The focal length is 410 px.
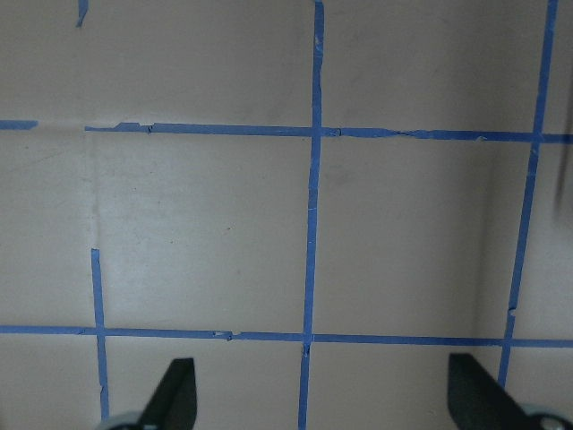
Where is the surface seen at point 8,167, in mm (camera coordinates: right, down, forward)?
(-311, -50, 452)

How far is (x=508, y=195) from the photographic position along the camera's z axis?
455mm

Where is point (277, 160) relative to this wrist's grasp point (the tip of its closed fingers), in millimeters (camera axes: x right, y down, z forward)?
(-27, -116, 290)

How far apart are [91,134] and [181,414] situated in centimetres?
39.4

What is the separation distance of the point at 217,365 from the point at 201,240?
0.155 metres

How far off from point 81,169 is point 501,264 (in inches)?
18.94

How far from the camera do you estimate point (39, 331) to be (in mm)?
490

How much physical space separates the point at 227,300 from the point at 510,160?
0.351 metres

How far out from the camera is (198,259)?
0.471 meters

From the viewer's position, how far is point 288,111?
17.29 inches

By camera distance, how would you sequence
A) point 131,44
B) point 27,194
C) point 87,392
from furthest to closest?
point 87,392
point 27,194
point 131,44

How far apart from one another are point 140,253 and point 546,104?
0.472 meters

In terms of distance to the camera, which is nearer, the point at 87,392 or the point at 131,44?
the point at 131,44

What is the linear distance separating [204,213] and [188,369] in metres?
0.334

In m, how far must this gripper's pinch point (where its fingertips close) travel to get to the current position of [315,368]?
0.361

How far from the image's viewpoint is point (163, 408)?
112mm

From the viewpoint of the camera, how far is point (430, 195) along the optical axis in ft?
1.495

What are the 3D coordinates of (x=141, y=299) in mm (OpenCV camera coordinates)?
(-175, 102, 481)

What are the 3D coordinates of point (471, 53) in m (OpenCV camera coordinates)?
(0.186, -0.164, 0.427)

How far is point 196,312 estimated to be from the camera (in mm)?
484

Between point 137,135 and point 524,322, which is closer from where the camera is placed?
point 137,135

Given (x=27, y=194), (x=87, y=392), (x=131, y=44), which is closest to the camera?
(x=131, y=44)

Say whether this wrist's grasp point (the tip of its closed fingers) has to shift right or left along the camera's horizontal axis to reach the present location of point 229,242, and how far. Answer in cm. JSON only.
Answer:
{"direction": "left", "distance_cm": 8.1}

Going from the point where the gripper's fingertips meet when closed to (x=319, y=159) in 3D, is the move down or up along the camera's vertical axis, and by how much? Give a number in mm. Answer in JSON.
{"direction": "up", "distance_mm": 117}

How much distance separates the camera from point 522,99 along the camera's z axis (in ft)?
1.429

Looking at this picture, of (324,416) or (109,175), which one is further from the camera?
(324,416)

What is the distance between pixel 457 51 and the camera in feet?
1.400
